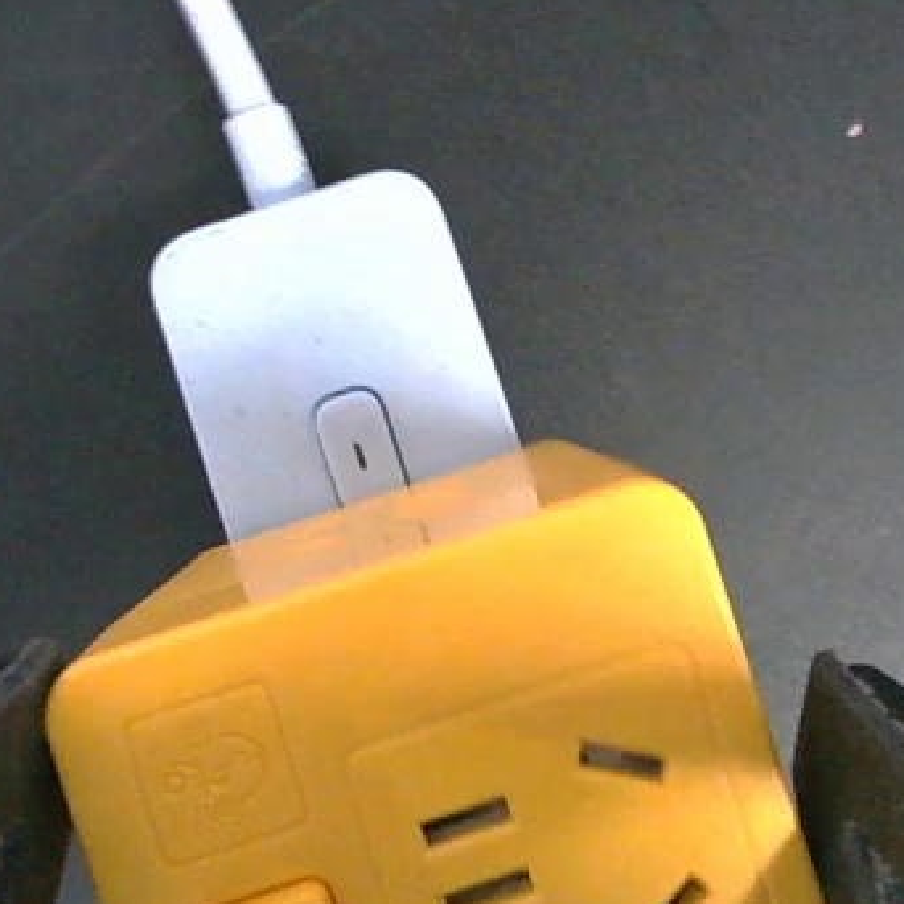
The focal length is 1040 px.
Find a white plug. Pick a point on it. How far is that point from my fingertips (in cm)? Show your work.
Where the fingertips would meet: pixel (439, 715), depth ≈ 9.6 cm
White plug: pixel (321, 329), depth ≈ 14.8 cm
Ahead = object depth - fingertip depth = 14.8 - 9.6 = 5.2 cm
Right of the fingertips ≈ -1.6 cm
Down from the fingertips ≈ -3.7 cm
Total distance = sqrt(ahead^2 + right^2 + down^2) = sqrt(5.2^2 + (-1.6)^2 + (-3.7)^2) = 6.6 cm
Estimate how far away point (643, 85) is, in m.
0.176
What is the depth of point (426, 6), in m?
0.178
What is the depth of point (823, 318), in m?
0.173
